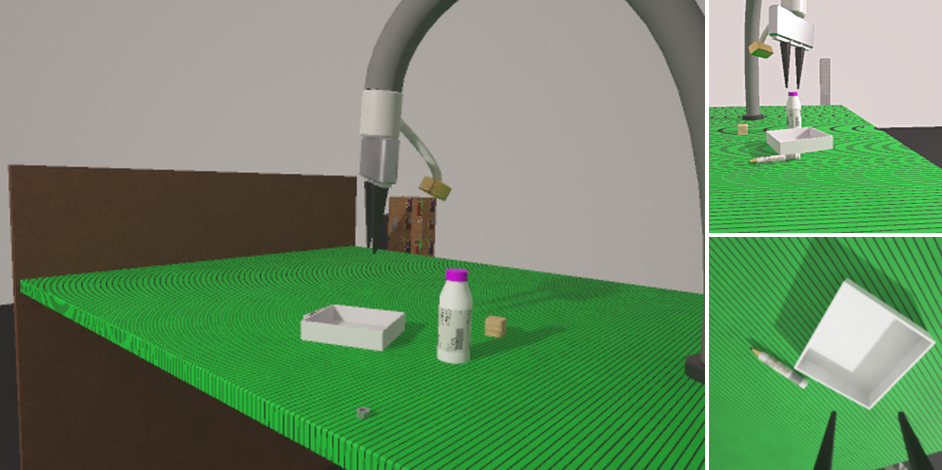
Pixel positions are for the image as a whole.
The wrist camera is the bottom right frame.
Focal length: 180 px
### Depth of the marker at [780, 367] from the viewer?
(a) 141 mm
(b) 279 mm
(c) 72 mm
(b)

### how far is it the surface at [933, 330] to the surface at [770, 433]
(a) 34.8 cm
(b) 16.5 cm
(a)

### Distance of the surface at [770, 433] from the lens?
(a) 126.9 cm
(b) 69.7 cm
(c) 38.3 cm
(c)

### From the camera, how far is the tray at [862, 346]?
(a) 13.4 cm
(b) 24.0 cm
(b)

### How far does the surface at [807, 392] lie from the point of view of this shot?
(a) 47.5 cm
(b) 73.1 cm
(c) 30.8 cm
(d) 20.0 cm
(c)

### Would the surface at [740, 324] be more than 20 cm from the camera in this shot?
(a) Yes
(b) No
(a)

